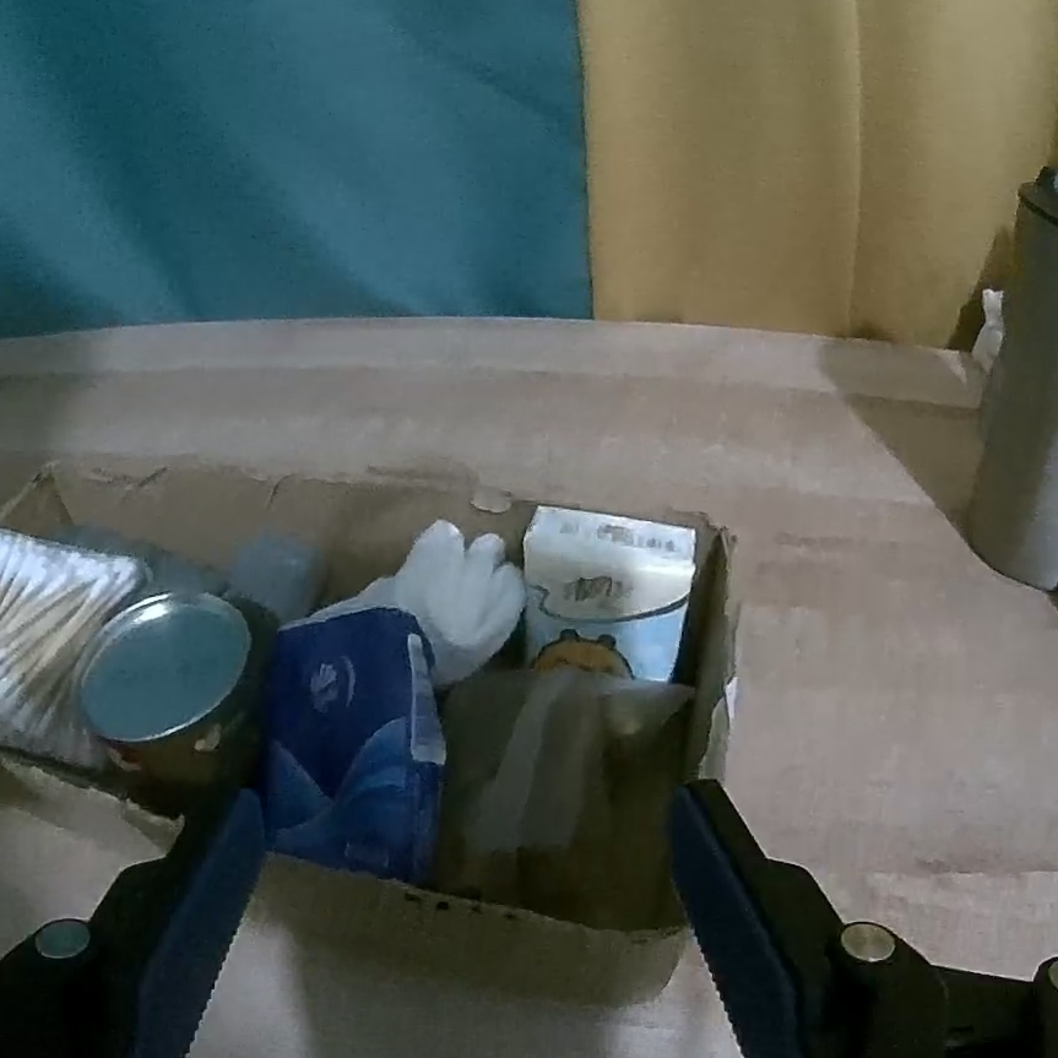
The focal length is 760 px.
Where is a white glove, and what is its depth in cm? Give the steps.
Location: (470, 586)
Edge pixels: (398, 568), (476, 671)
Size in the image = √((476 − 398)² + (671 − 568)²) = 129 px
Actual size ≈ 3.4 cm
Distance from the camera = focal length × actual size ÷ size in the image = 760 × 3.4 ÷ 129 = 20.0 cm
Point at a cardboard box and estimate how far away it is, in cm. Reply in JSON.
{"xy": [537, 923], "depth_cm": 13.0}
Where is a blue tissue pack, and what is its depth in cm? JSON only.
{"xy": [353, 733], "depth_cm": 17.6}
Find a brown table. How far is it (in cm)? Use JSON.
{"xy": [905, 721], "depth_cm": 22.5}
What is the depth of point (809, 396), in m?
0.372
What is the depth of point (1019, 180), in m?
0.329
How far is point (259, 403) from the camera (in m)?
0.418
